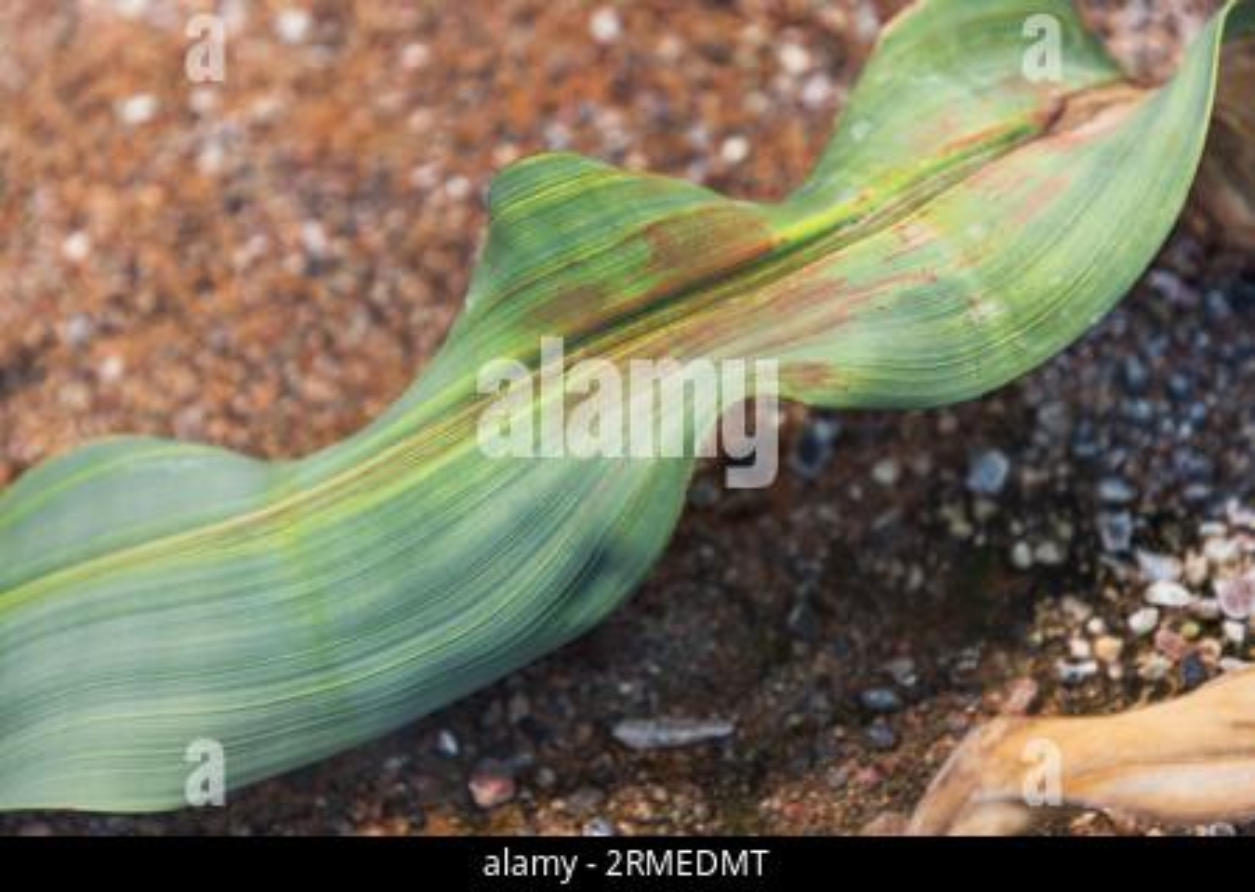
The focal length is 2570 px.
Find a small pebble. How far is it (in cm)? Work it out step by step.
Pixel: (670, 731)
Edges: (614, 734), (734, 728)
Size in pixels = √((734 − 614)² + (734 − 728)²) = 120 px
Real size ≈ 2.1 cm
Distance from the camera = focal length × real size / size in pixels = 2570 × 2.1 / 120 = 45.0 cm
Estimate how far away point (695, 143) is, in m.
0.471
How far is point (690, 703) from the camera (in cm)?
45.1
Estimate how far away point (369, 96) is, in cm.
47.2
